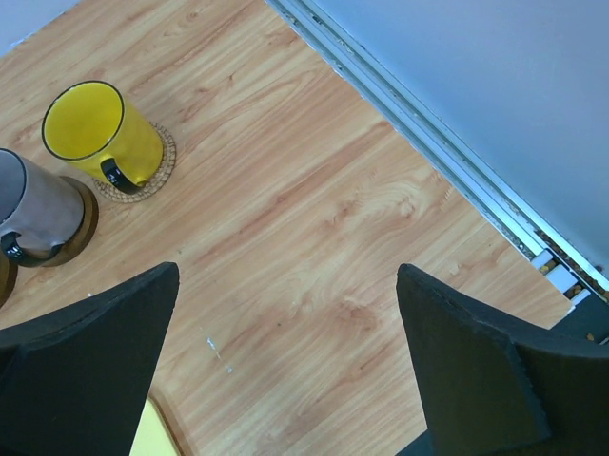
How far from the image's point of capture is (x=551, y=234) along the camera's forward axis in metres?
0.38

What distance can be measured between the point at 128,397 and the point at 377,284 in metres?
0.28

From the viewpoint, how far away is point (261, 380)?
35.1 centimetres

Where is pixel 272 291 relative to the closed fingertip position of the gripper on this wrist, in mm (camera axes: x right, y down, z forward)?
(-23, 47, 225)

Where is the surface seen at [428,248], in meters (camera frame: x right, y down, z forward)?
(0.124, 0.023, 0.362)

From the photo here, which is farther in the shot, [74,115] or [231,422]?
[74,115]

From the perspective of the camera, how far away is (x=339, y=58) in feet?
1.51

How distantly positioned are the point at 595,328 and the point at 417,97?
299 mm

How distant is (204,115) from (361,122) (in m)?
0.19

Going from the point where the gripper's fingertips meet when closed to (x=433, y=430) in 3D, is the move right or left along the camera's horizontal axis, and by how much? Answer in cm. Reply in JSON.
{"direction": "right", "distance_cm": 4.6}

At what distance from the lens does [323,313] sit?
1.182ft

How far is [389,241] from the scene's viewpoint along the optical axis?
0.37 metres

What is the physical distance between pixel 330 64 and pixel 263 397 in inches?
14.81

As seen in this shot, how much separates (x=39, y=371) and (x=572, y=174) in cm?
38.9

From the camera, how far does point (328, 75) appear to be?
436 millimetres

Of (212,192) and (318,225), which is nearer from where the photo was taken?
(318,225)

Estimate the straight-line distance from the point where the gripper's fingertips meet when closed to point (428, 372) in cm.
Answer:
6.3

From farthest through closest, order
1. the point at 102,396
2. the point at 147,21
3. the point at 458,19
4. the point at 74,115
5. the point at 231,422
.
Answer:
the point at 147,21 → the point at 74,115 → the point at 231,422 → the point at 458,19 → the point at 102,396

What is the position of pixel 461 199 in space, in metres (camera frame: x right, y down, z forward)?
(0.160, -0.027, 0.371)

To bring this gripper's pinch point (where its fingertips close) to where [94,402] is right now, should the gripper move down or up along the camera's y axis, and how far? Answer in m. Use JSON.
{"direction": "down", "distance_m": 0.025}

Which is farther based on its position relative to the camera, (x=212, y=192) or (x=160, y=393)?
(x=212, y=192)

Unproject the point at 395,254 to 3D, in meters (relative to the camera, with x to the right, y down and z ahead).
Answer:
(0.092, 0.028, 0.366)

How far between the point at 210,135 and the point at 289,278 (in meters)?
0.20

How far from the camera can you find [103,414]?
9.5 centimetres

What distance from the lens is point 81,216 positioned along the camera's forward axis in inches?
16.38

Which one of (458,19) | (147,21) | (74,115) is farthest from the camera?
(147,21)

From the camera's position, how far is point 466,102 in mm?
378
